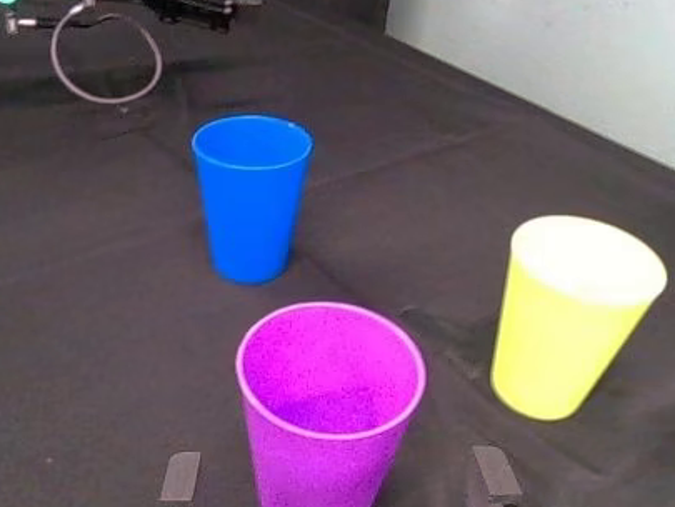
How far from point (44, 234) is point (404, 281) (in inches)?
8.89

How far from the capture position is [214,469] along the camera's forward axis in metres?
0.278

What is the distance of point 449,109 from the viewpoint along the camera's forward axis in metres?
0.617

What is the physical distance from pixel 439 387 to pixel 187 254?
0.172 m

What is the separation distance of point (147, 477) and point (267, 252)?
0.142 meters

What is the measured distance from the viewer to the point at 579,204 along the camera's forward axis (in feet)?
1.632

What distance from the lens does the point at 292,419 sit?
10.61 inches

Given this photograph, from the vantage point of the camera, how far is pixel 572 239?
312 millimetres

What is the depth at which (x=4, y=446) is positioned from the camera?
27.4 centimetres

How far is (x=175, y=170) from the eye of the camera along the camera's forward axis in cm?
48.1

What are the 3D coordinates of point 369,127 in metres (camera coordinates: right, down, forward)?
(0.027, -0.109, 0.572)

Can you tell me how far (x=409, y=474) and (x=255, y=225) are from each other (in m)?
0.149

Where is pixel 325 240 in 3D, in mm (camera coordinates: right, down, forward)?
(-8, -8, 424)

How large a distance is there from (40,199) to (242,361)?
28.0 cm

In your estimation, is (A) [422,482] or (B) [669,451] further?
(B) [669,451]

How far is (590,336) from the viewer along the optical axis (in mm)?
278

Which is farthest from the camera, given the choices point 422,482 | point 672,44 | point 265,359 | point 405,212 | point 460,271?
point 672,44

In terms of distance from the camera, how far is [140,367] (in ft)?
1.048

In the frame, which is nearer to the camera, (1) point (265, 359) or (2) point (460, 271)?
(1) point (265, 359)

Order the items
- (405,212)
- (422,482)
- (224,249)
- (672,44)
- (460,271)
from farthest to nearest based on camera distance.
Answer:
(672,44)
(405,212)
(460,271)
(224,249)
(422,482)

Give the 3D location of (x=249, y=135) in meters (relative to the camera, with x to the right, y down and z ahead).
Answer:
(-0.051, -0.068, 0.376)

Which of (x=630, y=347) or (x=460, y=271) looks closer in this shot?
(x=630, y=347)

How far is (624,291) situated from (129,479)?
0.231 meters
